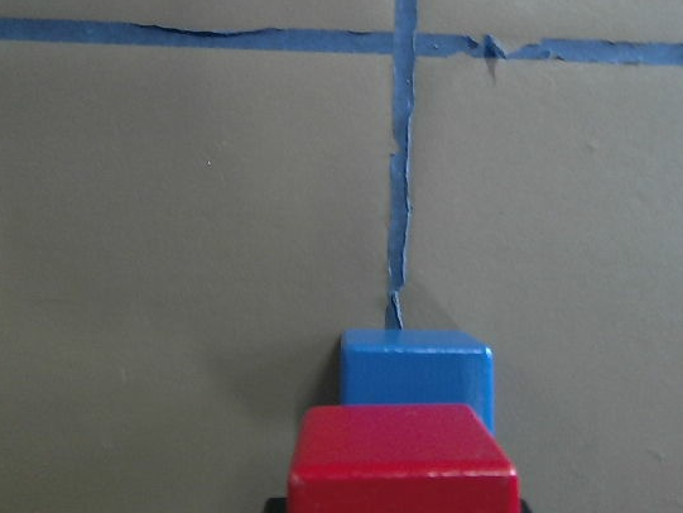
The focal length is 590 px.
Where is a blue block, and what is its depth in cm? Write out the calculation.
Pixel: (389, 367)
Edges: (342, 376), (493, 381)
Apparent span = √((493 - 342)² + (381 - 376)²) = 151 px
True span ≈ 4.9 cm
Distance = focal length × true span / apparent span = 590 × 4.9 / 151 = 19.1 cm
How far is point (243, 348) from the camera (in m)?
0.24
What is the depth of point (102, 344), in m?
0.24
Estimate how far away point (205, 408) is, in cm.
23.8
